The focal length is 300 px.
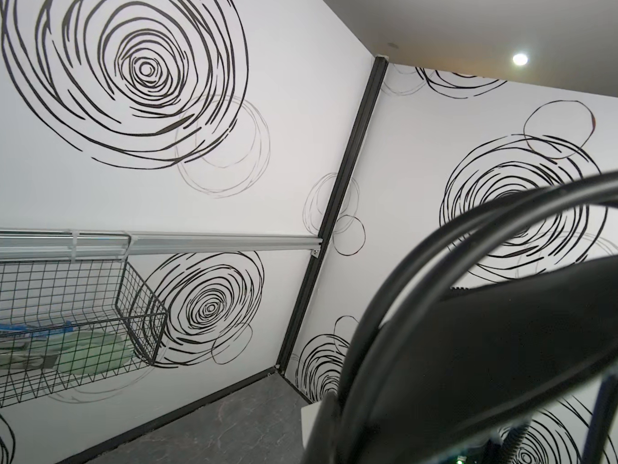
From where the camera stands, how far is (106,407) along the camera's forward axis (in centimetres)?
67.9

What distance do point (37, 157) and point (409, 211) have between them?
708mm

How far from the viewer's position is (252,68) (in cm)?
60.1

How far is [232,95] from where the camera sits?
598 mm

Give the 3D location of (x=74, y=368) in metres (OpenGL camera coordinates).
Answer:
(-0.277, -0.153, -0.405)

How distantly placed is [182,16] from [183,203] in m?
0.29

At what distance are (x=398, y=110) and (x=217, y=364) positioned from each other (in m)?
0.81

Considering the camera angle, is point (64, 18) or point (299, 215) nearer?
point (64, 18)

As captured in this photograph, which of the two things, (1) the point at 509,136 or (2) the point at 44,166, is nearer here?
(2) the point at 44,166

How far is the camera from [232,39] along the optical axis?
0.56 meters

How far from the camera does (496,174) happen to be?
641 millimetres

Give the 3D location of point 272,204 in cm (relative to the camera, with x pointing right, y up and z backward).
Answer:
(-8.4, 6.5, -77.5)

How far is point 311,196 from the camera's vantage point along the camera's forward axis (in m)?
0.86

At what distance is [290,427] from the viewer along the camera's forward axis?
0.81m

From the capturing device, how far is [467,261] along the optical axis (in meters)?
0.06

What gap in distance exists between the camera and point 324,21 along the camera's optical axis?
66.8 cm

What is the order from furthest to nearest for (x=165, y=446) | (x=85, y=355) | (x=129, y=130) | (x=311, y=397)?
(x=311, y=397)
(x=165, y=446)
(x=129, y=130)
(x=85, y=355)

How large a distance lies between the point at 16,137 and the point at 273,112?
15.62 inches

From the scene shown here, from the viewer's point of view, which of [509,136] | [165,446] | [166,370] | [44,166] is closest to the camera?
[44,166]

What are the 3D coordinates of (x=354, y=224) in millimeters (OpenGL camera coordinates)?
(140, 19, -894)

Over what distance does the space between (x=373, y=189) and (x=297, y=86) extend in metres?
0.33

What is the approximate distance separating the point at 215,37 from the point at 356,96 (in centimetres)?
41.6

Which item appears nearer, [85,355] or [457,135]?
[85,355]
